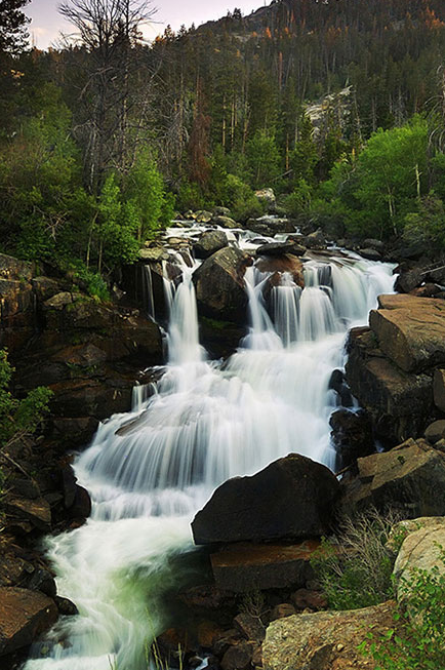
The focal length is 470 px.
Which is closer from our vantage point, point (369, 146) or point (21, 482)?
point (21, 482)

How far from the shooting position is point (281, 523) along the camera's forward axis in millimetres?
10084

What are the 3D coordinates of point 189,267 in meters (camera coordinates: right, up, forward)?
(-1.41, 2.88, 19.68)

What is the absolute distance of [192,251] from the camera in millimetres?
21107

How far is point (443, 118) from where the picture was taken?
20543mm

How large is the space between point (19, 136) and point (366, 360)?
1850 cm

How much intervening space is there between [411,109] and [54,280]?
6384cm

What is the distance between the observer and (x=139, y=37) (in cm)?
1850

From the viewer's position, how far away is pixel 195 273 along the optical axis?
1884 centimetres

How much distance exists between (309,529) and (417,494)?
2370mm

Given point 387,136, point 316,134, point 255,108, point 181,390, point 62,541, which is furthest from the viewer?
point 316,134

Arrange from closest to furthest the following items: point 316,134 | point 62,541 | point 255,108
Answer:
point 62,541 < point 255,108 < point 316,134

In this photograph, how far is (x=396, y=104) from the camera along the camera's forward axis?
6494 cm

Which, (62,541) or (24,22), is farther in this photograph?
(24,22)

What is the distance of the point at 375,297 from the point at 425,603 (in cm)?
1645

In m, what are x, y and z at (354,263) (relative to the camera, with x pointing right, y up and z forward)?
(6.29, 3.44, 21.99)

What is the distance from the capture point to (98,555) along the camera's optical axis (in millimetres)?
10719

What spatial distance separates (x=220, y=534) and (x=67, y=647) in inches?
136

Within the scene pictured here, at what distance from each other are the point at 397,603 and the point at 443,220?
18878 mm

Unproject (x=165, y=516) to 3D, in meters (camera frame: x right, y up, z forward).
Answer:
(-1.45, -4.62, 12.13)

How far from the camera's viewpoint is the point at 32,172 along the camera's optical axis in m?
16.6

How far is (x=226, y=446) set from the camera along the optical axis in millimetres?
13480

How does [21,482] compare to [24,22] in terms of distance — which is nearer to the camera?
[21,482]
